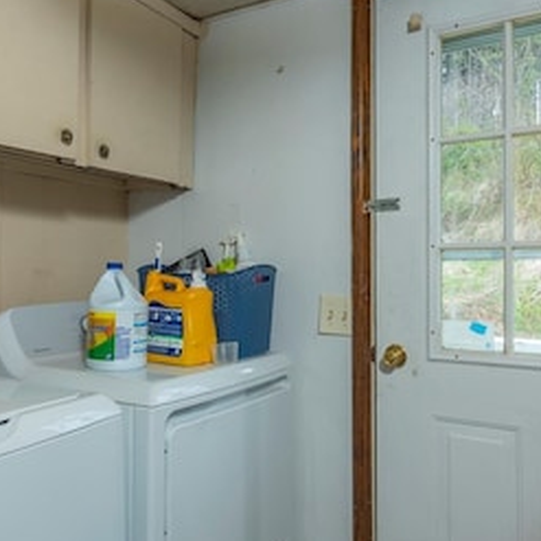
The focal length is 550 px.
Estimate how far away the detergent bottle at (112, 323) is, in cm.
144.6
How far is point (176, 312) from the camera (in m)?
1.559
